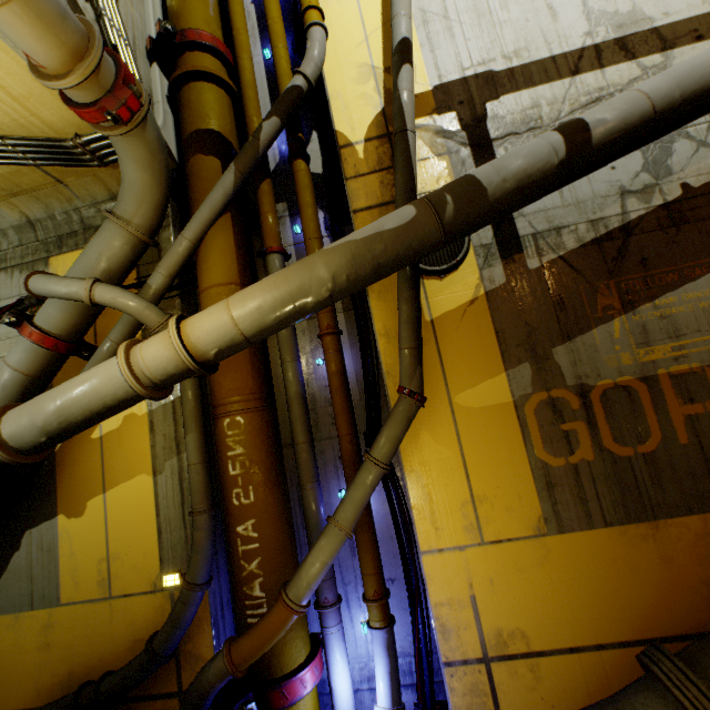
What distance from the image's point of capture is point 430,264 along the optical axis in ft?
13.7

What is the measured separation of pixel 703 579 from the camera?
134 inches

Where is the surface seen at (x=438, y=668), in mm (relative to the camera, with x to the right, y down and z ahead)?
(940, 3516, 3982)

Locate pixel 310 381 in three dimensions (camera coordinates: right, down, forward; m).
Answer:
(-0.59, 0.34, 4.68)

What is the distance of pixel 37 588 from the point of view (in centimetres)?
429

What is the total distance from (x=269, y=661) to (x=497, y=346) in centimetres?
405

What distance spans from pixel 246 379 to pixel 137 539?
233 cm

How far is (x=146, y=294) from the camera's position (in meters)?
4.25

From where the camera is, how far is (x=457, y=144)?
443 cm

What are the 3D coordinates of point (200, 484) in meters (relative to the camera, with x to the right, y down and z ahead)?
(-1.72, 1.44, 3.95)

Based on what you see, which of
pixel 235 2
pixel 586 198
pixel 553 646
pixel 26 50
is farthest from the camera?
pixel 235 2

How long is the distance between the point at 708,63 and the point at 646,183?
50.1 inches

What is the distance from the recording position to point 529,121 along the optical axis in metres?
4.34

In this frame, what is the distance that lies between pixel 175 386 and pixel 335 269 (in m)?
2.73

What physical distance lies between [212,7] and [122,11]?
137 cm

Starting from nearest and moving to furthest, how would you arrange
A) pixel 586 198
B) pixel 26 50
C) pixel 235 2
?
pixel 26 50
pixel 586 198
pixel 235 2

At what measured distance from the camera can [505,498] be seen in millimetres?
3742

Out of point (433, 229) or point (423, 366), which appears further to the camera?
point (423, 366)

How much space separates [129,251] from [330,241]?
246cm

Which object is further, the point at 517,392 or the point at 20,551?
the point at 20,551

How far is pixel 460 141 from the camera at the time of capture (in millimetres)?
4426

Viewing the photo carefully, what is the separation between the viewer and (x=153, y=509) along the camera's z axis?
4.24 metres

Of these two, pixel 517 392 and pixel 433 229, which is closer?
pixel 433 229
